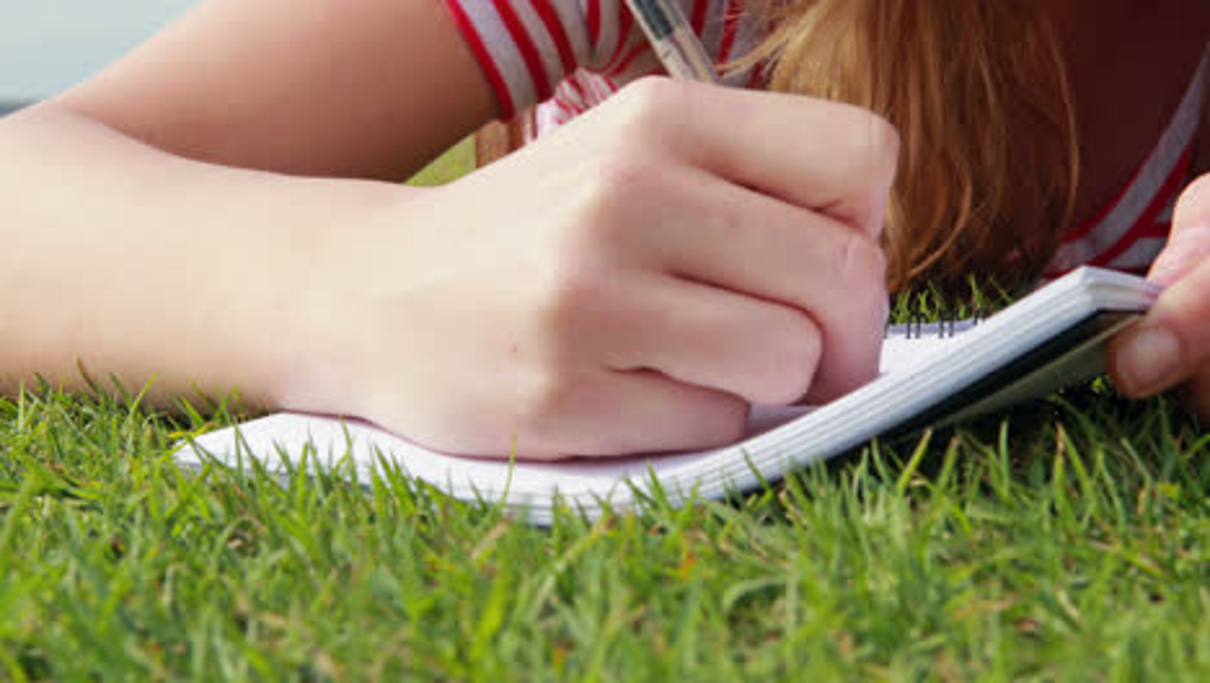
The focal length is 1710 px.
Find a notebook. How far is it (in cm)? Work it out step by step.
Position in the image: (774, 438)
Edges: (184, 461), (1154, 298)
Apparent size = √((1154 − 184)² + (461 − 298)²) = 984 px
Real size ≈ 17.5 cm
Depth = focal length × real size ÷ apparent size = 1710 × 17.5 ÷ 984 = 30.4 cm
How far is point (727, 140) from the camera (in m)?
0.32
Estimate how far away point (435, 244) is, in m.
0.34
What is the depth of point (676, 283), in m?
0.32
